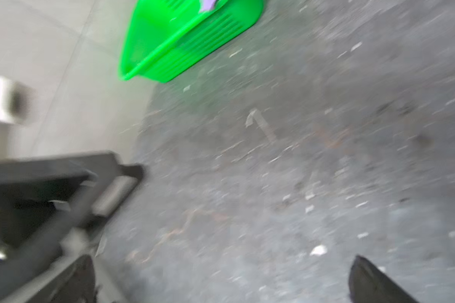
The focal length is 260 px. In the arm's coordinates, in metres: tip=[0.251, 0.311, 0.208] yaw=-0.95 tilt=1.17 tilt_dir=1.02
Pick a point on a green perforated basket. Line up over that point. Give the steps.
Green perforated basket: at (182, 45)
Where the gripper would land: (378, 276)
Offset right in the image ≈ -0.198 m
Offset up in the image ≈ 0.339 m
Image right, in the arm's axes = (cos(yaw), sin(yaw)) = (cos(-0.95), sin(-0.95)) = (0.582, -0.813)
Image up, in the arm's axes = (-sin(yaw), cos(yaw)) = (0.813, 0.582)
Move = offset right · image right + offset up · image up = -0.198 · (0.582, -0.813) + 0.339 · (0.813, 0.582) = (0.160, 0.358) m
Target = tip + move = (0.251, 0.311) + (0.160, 0.358) = (0.411, 0.669) m
Length of the move = √(0.160² + 0.358²) = 0.392 m
Lined up to begin with (within 0.02 m)? 0.392 ≥ 0.02, so no
